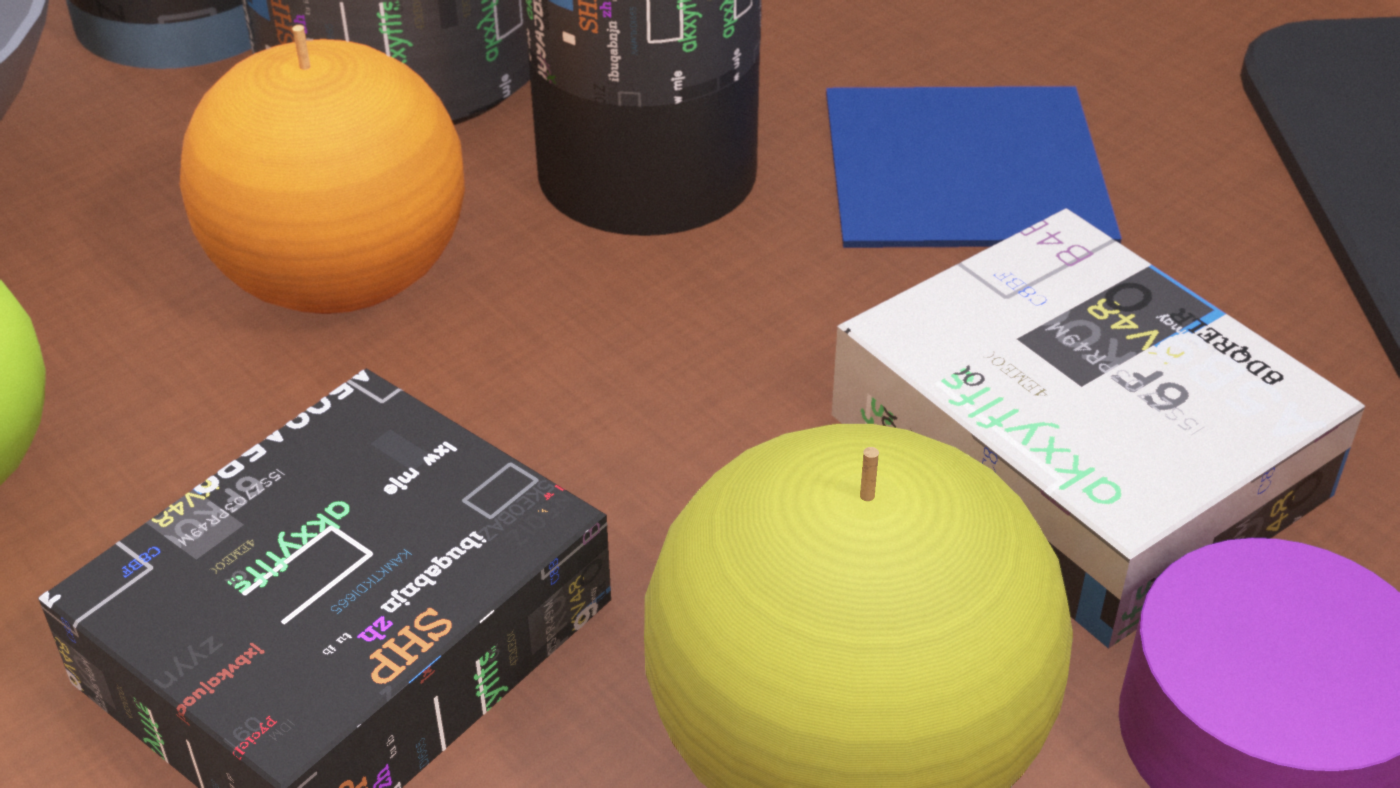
Give me the range from the camera to the tile at column 961, row 164.
0.479 metres.
Is the camera more than 0.3 metres away from the box at column 1101, row 407?
Yes.
Relative to the spot at pixel column 746, row 607, how far back does the spot at pixel column 579, row 21 sit?
0.135 metres.
Is the spot at pixel column 940, row 753 nearer than 0.6 metres to the camera or not?
Yes.
Need the closer of the spot at pixel column 805, row 608 and the spot at pixel column 12, row 571 to the camera.
The spot at pixel column 805, row 608.
What distance is there between the box at column 1101, row 407 and the tile at column 961, row 164?
0.128 metres.
